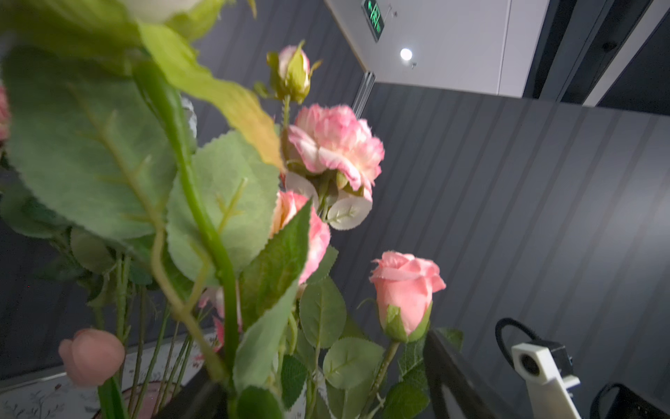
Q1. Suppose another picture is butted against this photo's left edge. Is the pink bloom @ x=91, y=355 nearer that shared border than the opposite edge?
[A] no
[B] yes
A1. B

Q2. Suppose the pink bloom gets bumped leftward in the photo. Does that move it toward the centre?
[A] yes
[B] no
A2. B

